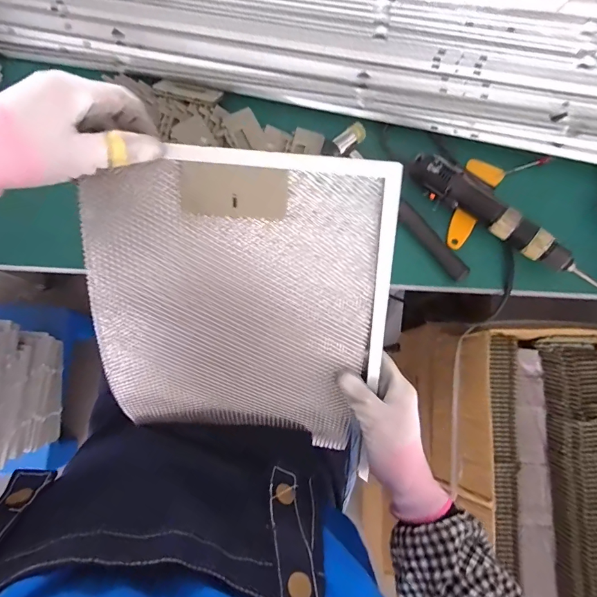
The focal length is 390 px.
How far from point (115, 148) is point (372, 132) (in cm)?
36.0

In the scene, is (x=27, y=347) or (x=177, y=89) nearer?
(x=177, y=89)

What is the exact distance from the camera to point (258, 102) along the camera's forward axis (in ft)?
1.726

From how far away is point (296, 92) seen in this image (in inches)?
20.69

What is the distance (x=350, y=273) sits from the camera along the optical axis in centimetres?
34.7

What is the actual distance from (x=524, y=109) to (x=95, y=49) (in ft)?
1.895

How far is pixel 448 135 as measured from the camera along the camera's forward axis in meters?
0.517

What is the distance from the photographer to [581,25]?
1.564 feet

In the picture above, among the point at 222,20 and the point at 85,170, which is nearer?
the point at 85,170

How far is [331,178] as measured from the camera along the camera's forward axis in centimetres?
31.6

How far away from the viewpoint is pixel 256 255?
1.118 ft

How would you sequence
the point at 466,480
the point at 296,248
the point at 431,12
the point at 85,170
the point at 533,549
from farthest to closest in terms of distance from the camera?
the point at 533,549
the point at 466,480
the point at 431,12
the point at 296,248
the point at 85,170

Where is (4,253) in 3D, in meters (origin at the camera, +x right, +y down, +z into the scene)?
(-0.371, -0.057, 0.494)

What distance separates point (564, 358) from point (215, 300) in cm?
60.4

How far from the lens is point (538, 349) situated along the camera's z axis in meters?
0.679

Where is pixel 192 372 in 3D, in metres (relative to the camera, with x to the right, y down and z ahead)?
(-0.112, 0.077, 0.411)

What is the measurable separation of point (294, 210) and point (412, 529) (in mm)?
308

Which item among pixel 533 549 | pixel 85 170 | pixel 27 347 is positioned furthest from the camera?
pixel 27 347

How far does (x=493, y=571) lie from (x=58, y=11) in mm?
826

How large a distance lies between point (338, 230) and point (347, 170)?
0.160 feet

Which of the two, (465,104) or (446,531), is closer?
(446,531)

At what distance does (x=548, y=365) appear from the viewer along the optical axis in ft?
2.217

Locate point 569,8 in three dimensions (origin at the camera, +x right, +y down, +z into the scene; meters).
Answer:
(0.328, -0.352, 0.474)
